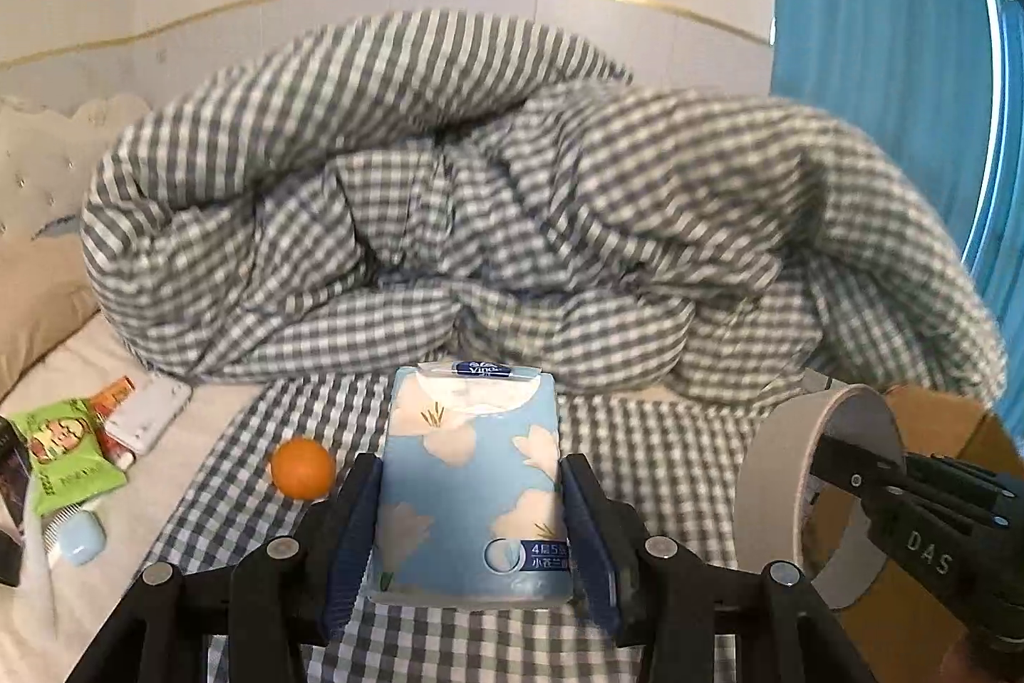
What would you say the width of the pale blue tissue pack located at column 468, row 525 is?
4.7 cm

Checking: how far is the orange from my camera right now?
33.2 cm

